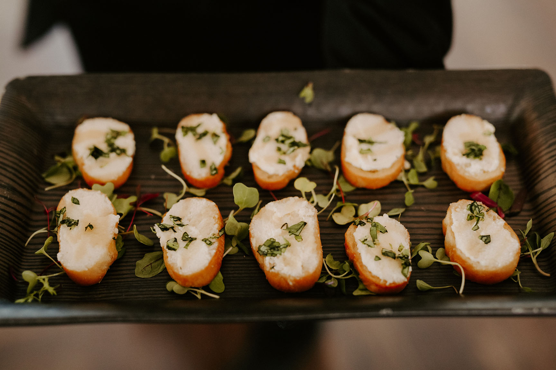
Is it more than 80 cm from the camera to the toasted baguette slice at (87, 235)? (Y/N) N
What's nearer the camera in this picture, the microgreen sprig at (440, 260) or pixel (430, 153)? The microgreen sprig at (440, 260)
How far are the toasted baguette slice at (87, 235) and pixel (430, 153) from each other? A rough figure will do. Around 25 cm
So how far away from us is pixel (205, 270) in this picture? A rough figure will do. Around 32 cm
